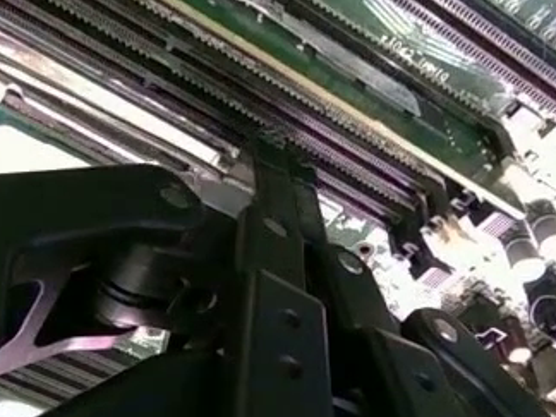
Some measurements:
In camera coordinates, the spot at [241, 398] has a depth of 73 millimeters.
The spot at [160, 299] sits 109 millimeters from the camera.
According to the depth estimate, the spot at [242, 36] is 139 millimeters from the camera.
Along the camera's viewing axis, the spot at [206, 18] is 138 millimeters out.
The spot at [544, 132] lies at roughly 161 millimeters from the camera.
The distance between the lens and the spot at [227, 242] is 116 millimeters.
